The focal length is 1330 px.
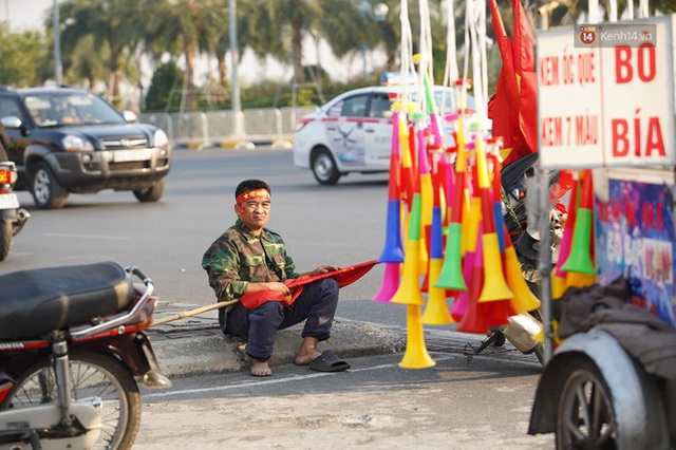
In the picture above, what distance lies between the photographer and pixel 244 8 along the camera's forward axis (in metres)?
48.3

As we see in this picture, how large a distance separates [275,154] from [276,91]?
1615 cm

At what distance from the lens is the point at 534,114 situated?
24.0 ft

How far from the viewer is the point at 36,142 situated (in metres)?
19.0

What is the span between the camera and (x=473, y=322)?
529cm

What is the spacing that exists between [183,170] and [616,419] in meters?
25.1

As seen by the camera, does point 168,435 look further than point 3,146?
No

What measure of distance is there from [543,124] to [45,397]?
86.6 inches

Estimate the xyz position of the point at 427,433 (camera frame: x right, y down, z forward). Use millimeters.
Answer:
(407, 951, 6082)

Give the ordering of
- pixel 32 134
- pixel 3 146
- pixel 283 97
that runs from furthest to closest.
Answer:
pixel 283 97 > pixel 32 134 > pixel 3 146

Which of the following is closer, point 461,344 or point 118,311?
point 118,311

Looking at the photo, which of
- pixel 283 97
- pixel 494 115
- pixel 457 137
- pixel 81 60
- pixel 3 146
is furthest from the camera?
pixel 81 60

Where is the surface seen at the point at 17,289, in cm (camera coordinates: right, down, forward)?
(-122, 25, 510)

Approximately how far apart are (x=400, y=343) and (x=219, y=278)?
4.37ft

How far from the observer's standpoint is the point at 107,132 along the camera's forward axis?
62.2 ft

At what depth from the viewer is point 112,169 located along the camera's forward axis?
61.7 feet

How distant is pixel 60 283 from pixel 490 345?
3.60m

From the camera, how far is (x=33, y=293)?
5066 millimetres

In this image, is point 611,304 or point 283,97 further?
point 283,97

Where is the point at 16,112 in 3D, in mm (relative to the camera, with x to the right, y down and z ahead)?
(-4669, -1633, 19375)

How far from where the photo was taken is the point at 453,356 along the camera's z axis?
7.95 m

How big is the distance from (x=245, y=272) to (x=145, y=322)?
8.07ft

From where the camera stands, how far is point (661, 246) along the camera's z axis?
462 cm
